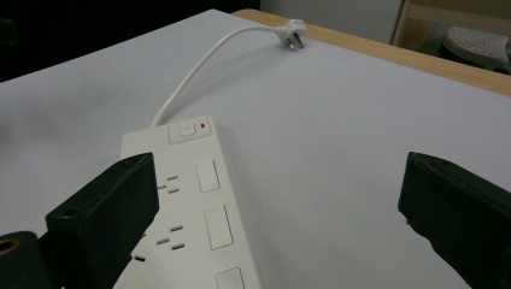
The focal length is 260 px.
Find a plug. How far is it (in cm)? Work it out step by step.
Position in the image: (292, 31)
Edges: (277, 34), (304, 34)
Apparent span = 304 − 277 = 27 px
True span ≈ 4.1 cm
Distance from the camera = focal length × true span / apparent span = 260 × 4.1 / 27 = 39.5 cm
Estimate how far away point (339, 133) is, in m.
0.256
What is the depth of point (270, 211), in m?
0.199
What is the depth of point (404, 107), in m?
0.278
